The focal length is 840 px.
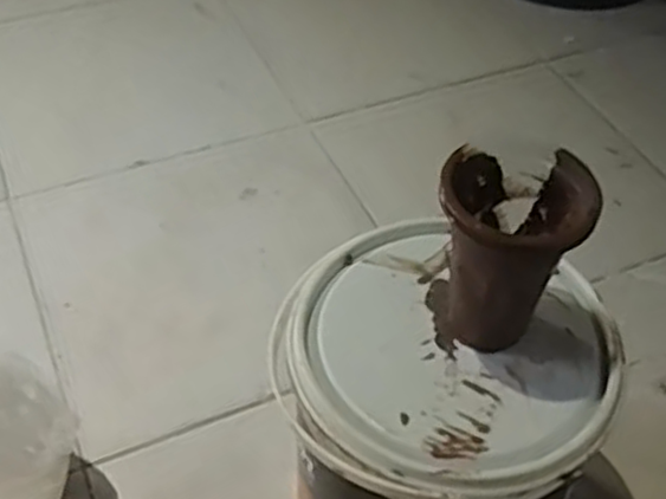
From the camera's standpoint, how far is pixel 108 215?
2.647 ft

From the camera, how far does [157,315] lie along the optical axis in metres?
0.699

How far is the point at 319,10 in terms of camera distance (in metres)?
1.056

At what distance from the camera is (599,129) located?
0.893m

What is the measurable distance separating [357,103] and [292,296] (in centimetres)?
47.1

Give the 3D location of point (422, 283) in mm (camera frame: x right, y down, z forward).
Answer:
(52, 19, 483)

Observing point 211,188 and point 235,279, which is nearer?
point 235,279

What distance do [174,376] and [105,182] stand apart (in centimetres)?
25.8

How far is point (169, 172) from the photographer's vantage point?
84.6 centimetres

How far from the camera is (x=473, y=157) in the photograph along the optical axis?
1.348 ft

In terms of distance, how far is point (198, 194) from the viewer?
0.825 meters

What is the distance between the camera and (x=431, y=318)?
18.43 inches

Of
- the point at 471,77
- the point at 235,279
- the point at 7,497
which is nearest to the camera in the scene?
the point at 7,497

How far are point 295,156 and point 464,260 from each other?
18.59 inches

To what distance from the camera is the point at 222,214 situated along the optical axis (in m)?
0.802

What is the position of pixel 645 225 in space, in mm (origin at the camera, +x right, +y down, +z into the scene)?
(300, -23, 799)

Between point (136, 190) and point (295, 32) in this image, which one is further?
point (295, 32)

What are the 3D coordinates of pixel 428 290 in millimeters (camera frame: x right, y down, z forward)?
(55, 23, 479)

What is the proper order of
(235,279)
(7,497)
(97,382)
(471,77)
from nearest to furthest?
(7,497)
(97,382)
(235,279)
(471,77)

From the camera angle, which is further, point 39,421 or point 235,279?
point 235,279

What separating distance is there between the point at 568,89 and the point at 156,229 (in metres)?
0.489

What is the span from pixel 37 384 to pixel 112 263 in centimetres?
24.5

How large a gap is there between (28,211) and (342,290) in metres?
0.444
